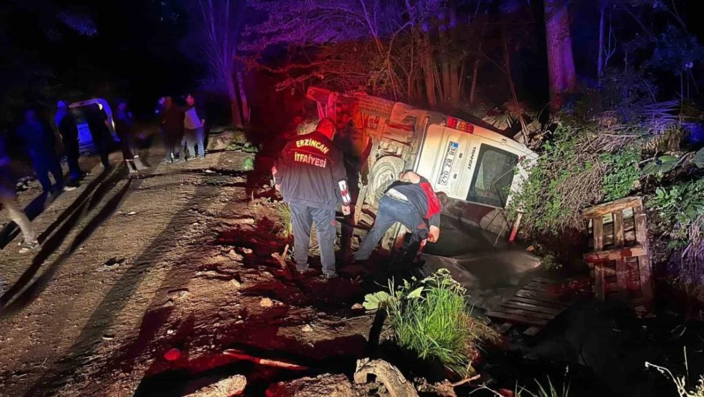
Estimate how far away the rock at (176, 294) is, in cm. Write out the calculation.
Edge pixels: (166, 295), (189, 292)
True size ≈ 23.8 cm
Apparent size = √((189 - 166)² + (295 - 292)²) = 23 px
Focal length ≈ 420 px
Depth = focal length × true size / apparent size = 420 × 23.8 / 23 = 434.6 cm
